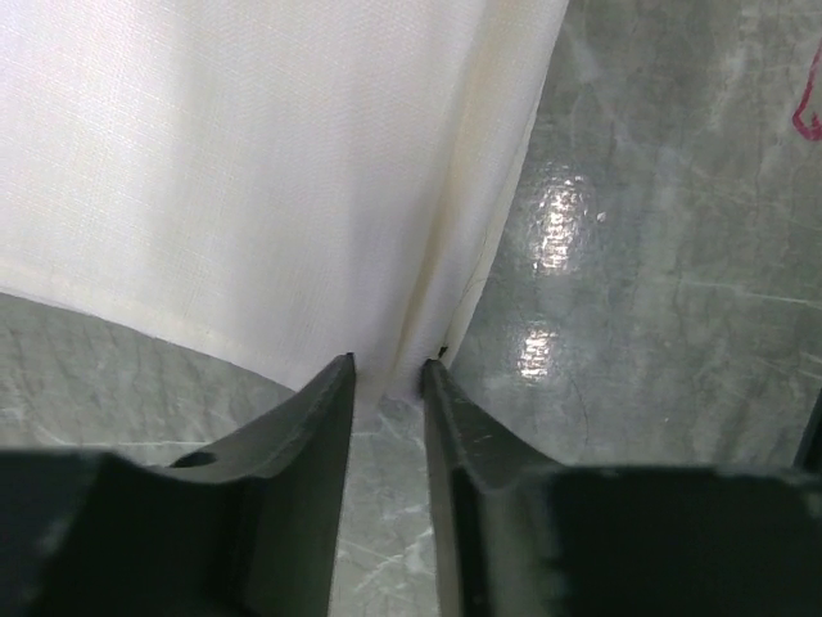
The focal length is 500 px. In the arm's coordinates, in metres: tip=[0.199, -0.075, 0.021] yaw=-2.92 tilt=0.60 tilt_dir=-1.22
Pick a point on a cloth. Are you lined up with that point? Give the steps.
Cloth: pixel (266, 185)
Where the gripper would land, going straight down: (394, 354)
Gap right in the image ≈ -0.038 m
Gap up in the image ≈ 0.053 m
Image right, in the arm's axes = (cos(yaw), sin(yaw)) = (cos(-2.92), sin(-2.92)) = (-0.976, -0.220)
Image up, in the arm's axes = (-sin(yaw), cos(yaw)) = (0.220, -0.976)
Move = gap right · image right + gap up · image up = -0.038 · (-0.976, -0.220) + 0.053 · (0.220, -0.976) = (0.049, -0.043) m
Goal = tip + move = (0.199, -0.075) + (0.049, -0.043) = (0.248, -0.118) m
Distance to move = √(0.049² + (-0.043)²) = 0.065 m
Lined up (within 0.02 m)? 0.065 ≥ 0.02, so no
